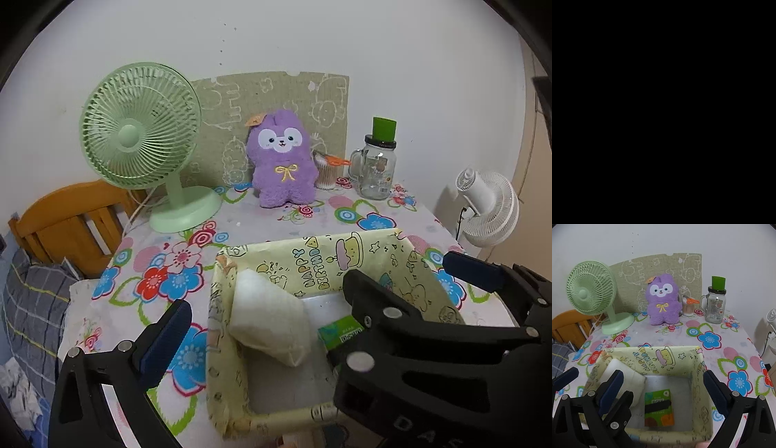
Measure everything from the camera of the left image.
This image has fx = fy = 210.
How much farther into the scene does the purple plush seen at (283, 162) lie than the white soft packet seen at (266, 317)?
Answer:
22.5 cm
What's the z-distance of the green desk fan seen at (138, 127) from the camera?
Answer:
21.7 cm
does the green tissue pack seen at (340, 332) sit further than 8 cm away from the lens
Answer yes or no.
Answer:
Yes
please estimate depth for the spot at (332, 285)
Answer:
23.5 cm
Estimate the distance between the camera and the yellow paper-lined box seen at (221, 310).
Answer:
15.1 cm
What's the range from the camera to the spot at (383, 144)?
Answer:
36.5 cm
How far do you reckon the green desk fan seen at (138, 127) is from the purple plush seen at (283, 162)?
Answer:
27.1 cm
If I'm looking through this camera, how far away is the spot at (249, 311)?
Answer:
16.5 cm
